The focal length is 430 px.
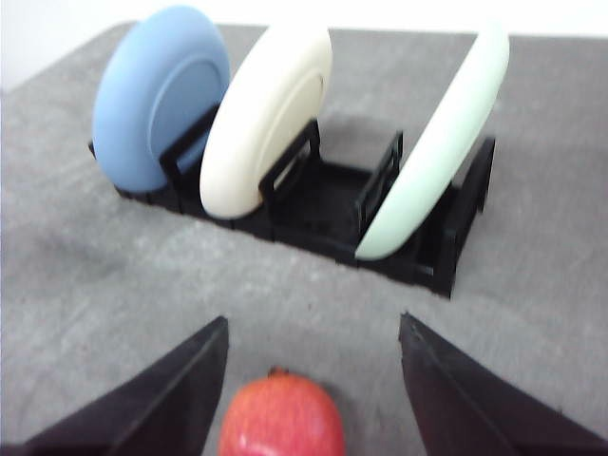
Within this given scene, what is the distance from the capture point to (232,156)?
321 millimetres

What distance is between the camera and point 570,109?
0.50 metres

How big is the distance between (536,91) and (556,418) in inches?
21.67

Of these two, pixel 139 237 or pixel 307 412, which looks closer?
pixel 307 412

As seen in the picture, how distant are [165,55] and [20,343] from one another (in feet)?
0.96

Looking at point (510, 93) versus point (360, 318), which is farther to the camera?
point (510, 93)

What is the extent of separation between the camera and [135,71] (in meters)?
0.35

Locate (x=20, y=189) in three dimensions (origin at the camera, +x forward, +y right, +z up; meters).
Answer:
(0.571, -0.387, 0.050)

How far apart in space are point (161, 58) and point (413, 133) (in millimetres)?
293

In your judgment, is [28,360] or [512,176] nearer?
[28,360]

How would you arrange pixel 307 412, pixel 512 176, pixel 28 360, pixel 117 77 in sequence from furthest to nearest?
pixel 512 176 → pixel 28 360 → pixel 117 77 → pixel 307 412

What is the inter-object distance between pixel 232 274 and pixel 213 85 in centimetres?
20.6

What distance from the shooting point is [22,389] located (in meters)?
0.36

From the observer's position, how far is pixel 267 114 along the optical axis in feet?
1.05

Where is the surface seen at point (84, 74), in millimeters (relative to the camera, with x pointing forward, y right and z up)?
(795, -420, 281)

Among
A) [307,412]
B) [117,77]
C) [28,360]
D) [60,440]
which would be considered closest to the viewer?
[60,440]

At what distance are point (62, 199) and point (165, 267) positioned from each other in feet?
0.70

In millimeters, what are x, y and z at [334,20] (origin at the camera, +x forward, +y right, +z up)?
(751, 39, 360)

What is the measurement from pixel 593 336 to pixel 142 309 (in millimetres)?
373

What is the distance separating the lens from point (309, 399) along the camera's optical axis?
9.89 inches

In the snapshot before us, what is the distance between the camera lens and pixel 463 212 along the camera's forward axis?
0.32 metres

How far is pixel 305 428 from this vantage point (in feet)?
0.78

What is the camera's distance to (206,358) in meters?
0.10
